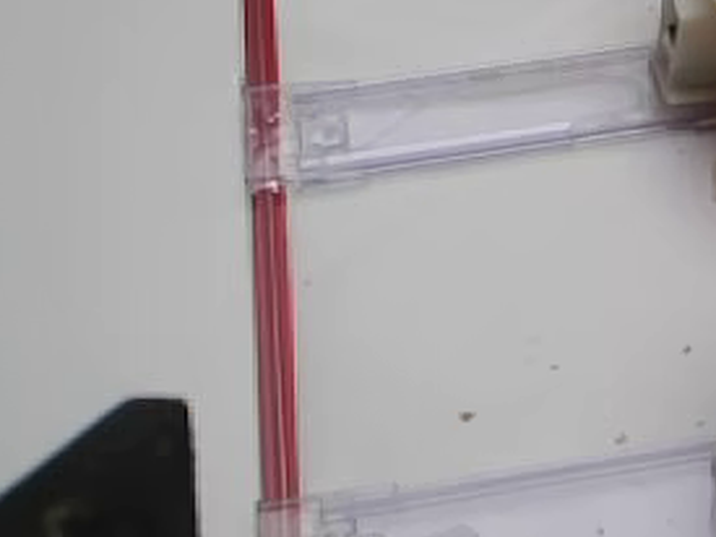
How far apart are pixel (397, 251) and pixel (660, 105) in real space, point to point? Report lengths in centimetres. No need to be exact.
about 10 cm

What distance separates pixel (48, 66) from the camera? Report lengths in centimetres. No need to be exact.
about 44 cm

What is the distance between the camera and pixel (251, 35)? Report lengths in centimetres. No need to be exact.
about 43 cm

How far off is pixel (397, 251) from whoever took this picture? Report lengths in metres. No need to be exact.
about 0.38 m

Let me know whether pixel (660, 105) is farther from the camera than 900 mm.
nope

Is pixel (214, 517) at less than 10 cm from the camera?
nope

